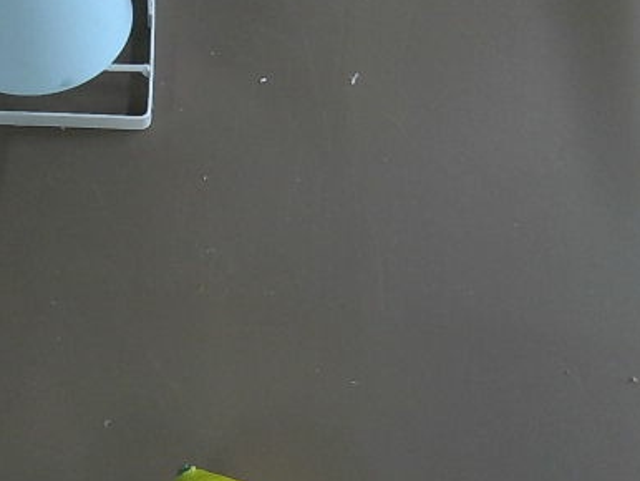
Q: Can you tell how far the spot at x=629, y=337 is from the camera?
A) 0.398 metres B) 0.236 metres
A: A
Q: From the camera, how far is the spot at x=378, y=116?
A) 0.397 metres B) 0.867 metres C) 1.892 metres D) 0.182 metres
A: A
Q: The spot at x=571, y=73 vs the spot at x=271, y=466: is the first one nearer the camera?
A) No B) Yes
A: A
